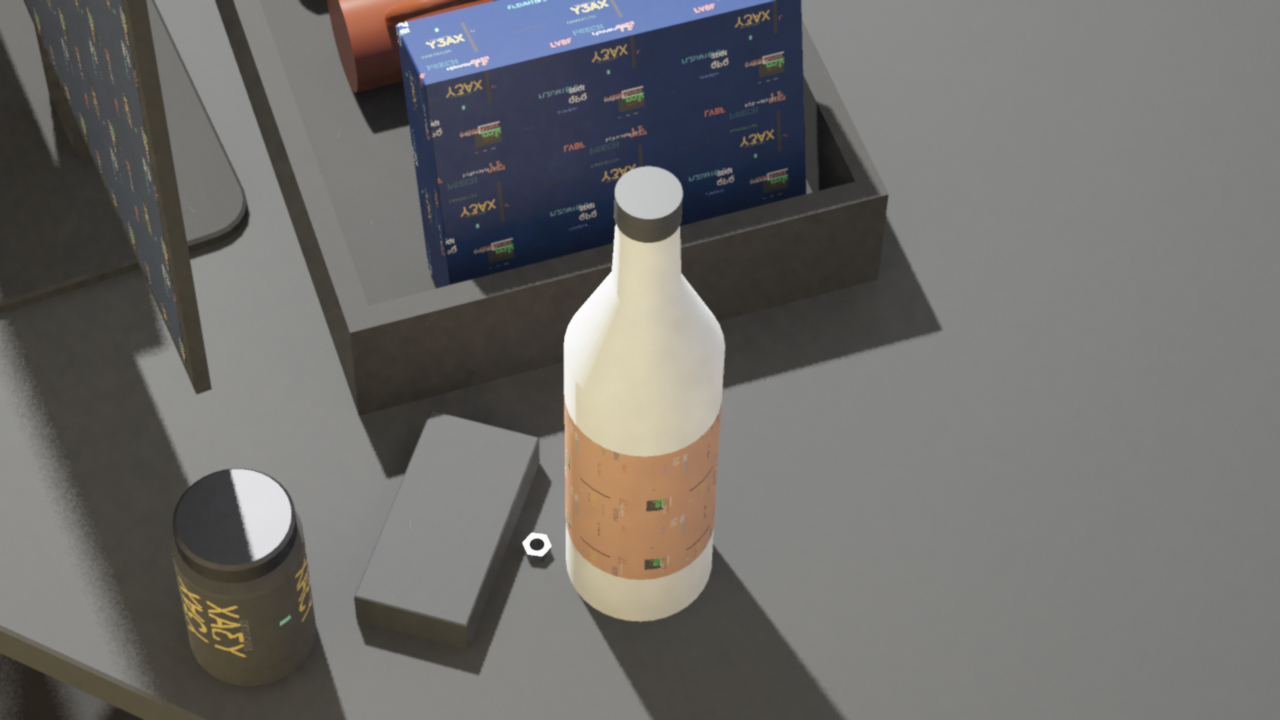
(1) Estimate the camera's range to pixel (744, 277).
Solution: It's 1.67 m away.
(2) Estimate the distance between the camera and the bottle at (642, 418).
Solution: Its depth is about 1.43 m.
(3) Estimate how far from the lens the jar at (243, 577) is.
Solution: It's 1.47 m away.
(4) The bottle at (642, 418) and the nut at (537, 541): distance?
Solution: Somewhere around 0.19 m.
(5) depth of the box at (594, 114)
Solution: Around 1.60 m.
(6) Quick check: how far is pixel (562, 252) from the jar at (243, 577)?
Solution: They're about 0.29 m apart.
